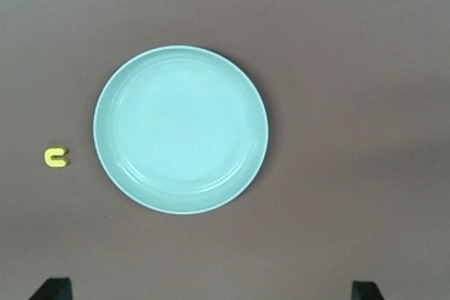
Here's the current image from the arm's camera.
How far sideways must you move the gripper to be aligned with the green plate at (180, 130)?

2.6 inches left

Is the green plate beyond where the jaws end up after a 20 inches advance along their pointing direction? (Y/N)

N

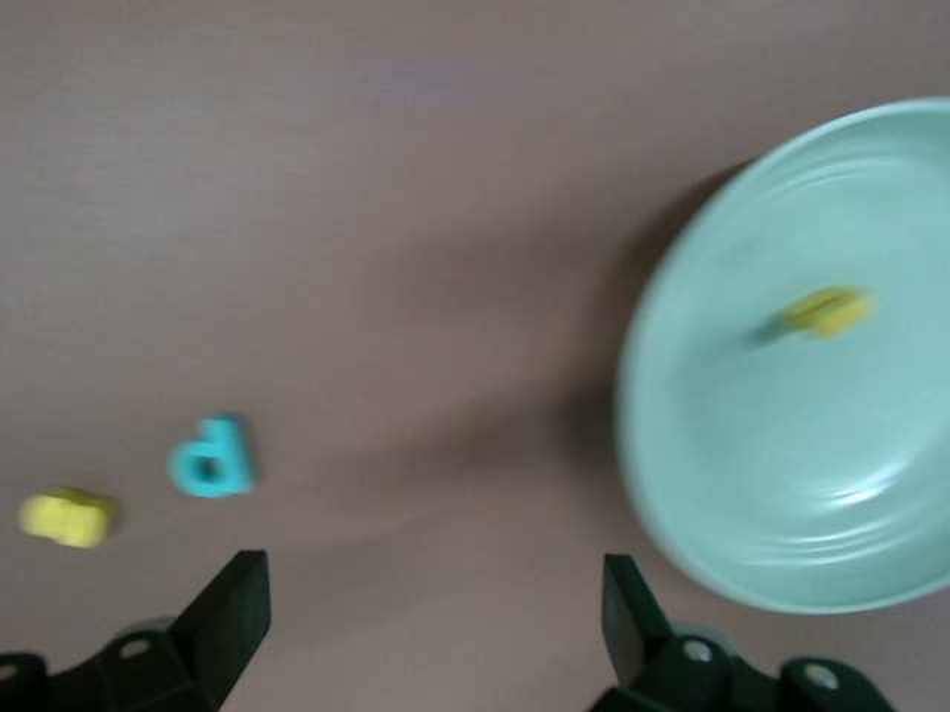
How far sideways must you move the gripper to be aligned with the small yellow foam letter?

5.5 inches right

Is the small yellow foam letter beyond where the jaws end up after a 1 inch advance along their pointing direction? (Y/N)

Y

